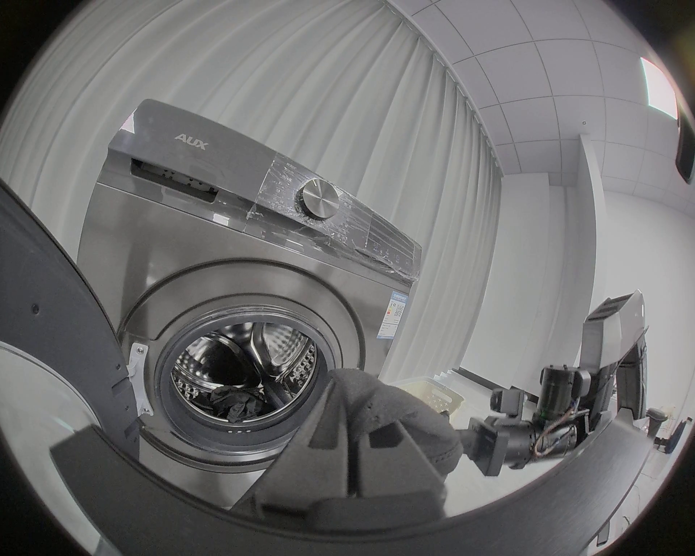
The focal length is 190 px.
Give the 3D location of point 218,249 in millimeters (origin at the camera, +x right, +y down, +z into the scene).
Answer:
(-157, -34, 203)

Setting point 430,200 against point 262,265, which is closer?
point 262,265

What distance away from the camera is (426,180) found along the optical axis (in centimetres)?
105.1

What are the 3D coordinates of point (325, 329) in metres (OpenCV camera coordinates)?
(-0.038, 0.095, 0.331)

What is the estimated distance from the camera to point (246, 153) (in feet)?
0.645

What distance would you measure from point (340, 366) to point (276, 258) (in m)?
0.253

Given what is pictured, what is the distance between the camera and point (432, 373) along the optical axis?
1.607 m

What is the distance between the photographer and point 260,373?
0.568 m

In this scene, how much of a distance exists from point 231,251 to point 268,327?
40.7cm

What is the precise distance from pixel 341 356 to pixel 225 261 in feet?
0.907

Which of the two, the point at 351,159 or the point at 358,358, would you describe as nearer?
the point at 358,358

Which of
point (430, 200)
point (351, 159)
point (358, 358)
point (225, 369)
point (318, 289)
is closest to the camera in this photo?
point (318, 289)

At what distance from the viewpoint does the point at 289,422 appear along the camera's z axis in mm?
354

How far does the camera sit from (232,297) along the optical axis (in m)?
0.233

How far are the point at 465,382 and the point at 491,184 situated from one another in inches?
98.72

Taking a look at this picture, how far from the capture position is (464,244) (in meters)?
1.504

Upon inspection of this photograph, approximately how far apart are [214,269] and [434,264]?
1276 millimetres

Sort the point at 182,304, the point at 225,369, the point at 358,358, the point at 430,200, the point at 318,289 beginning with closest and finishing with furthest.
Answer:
the point at 182,304 < the point at 318,289 < the point at 358,358 < the point at 225,369 < the point at 430,200

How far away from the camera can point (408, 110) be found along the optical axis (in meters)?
0.881

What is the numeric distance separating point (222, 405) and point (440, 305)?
1.474 meters

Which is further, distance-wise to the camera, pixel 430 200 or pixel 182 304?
pixel 430 200

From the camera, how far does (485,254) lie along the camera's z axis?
1.951 metres

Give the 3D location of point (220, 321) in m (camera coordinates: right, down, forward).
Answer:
(-0.170, 0.060, 0.221)
